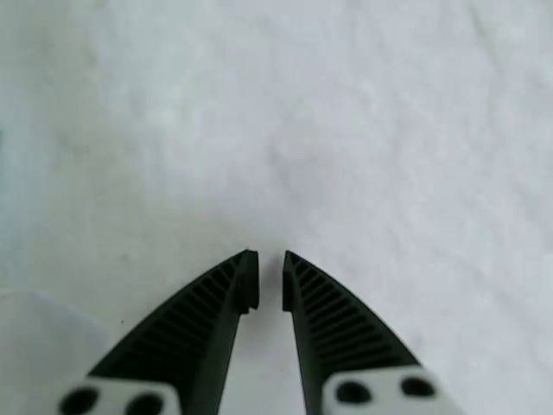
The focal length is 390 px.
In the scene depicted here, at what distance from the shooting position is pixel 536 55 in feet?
0.50

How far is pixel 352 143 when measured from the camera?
15.1 centimetres

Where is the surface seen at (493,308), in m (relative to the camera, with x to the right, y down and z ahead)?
(0.092, 0.043, 0.161)

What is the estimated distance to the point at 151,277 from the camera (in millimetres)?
146

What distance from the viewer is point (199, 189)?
14.4cm

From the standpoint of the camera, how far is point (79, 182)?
140 mm

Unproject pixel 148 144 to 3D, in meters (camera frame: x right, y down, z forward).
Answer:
(-0.042, -0.021, 0.140)

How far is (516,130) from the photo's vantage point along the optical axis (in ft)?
0.51

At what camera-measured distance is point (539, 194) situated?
0.16 metres

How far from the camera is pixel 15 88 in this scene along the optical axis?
135mm

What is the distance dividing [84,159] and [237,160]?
2.12 inches

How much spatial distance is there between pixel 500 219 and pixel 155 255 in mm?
136

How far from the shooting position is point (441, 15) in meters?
0.15

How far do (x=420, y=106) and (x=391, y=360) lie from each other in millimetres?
104

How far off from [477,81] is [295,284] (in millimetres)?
109

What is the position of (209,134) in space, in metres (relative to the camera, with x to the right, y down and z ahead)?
(-0.021, -0.025, 0.143)

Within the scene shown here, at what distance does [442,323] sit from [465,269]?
24mm

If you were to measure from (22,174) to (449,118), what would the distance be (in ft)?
0.53
